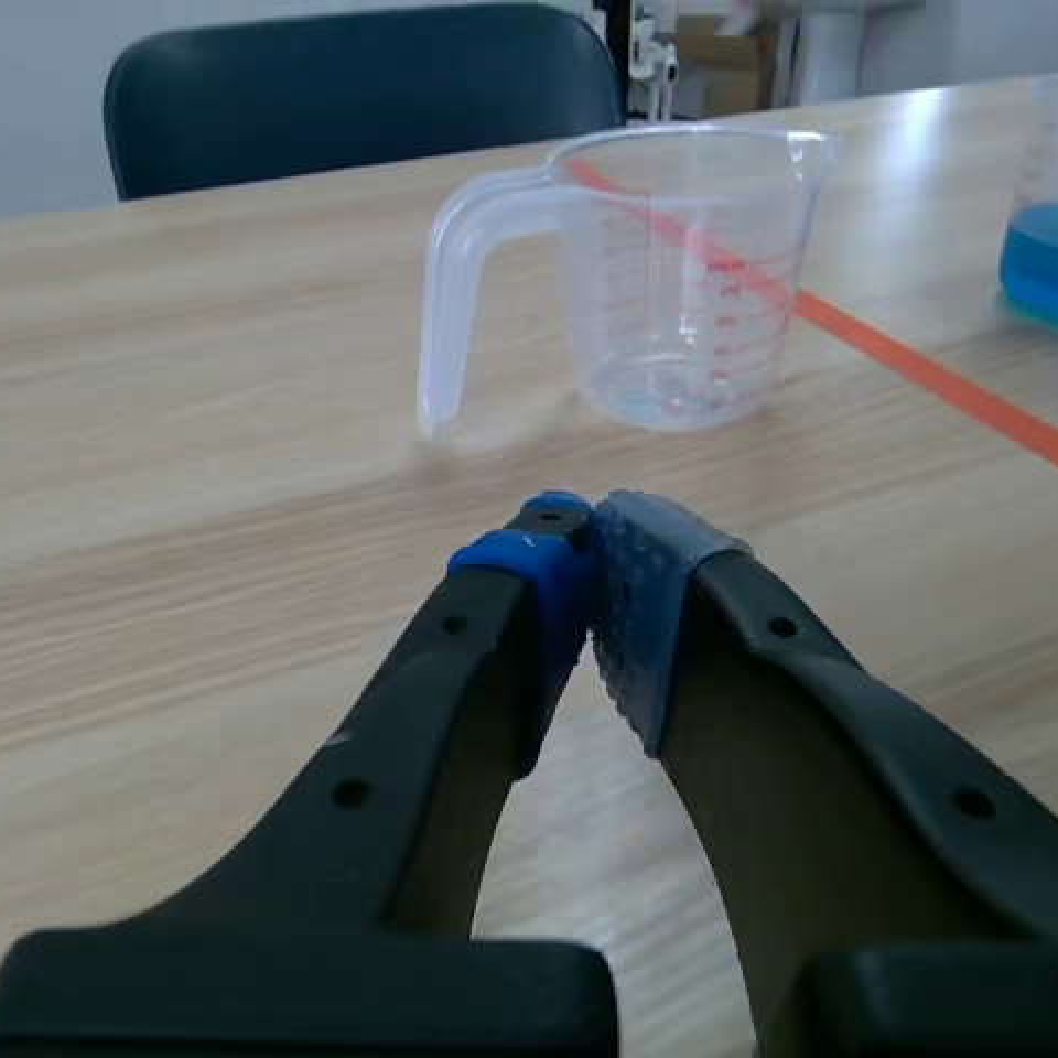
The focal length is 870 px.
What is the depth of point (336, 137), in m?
0.715
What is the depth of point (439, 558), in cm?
26.5
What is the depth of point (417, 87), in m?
0.734
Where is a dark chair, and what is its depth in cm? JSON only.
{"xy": [358, 93], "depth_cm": 71.7}
